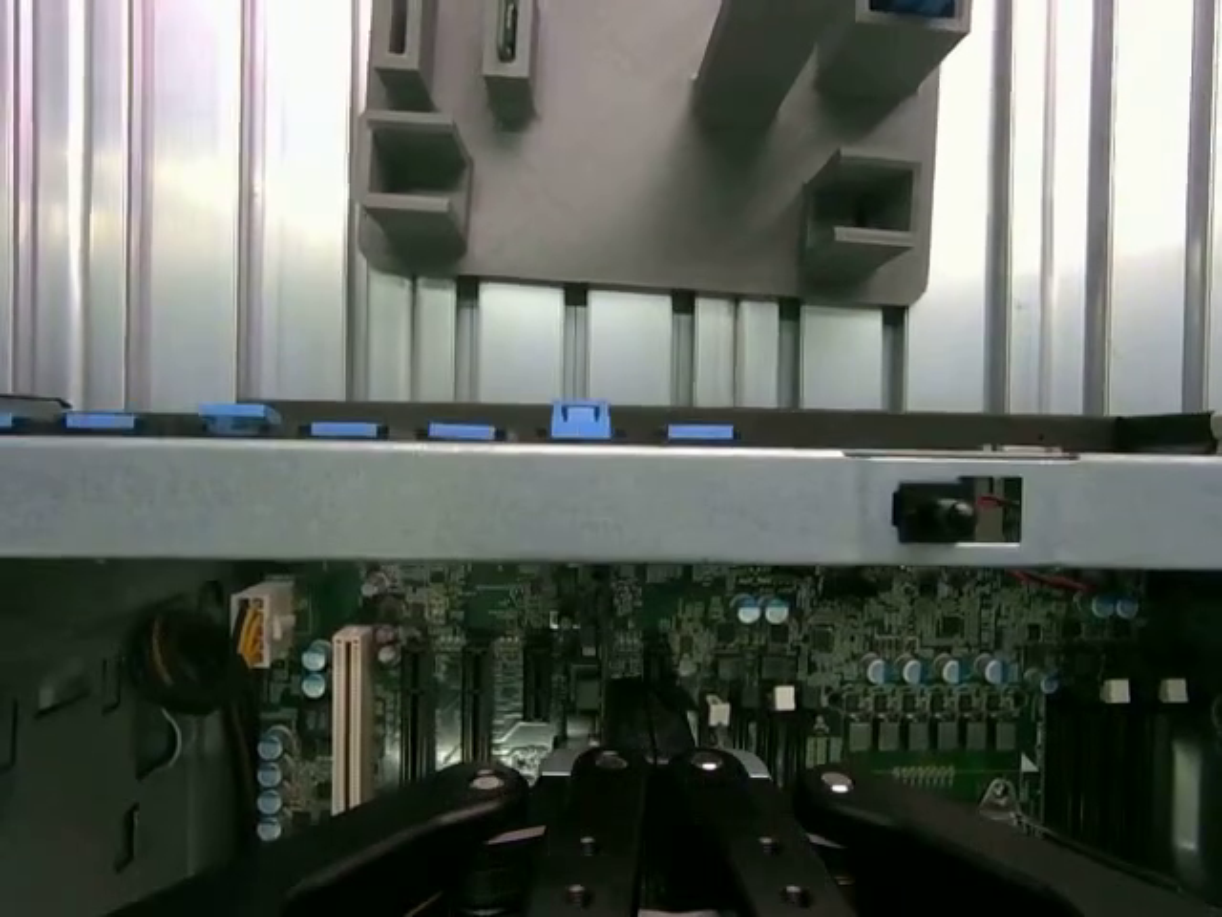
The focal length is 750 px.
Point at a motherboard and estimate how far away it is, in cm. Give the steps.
Location: (401, 669)
Endpoints: (260, 703), (1063, 679)
Span in pixels = √((1063 - 260)² + (703 - 679)²) = 803 px
Physical span ≈ 27.7 cm
Distance = focal length · physical span / span in pixels = 750 · 27.7 / 803 = 25.9 cm
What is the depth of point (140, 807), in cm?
20.1
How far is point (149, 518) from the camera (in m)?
0.105
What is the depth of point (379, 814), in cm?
9.1
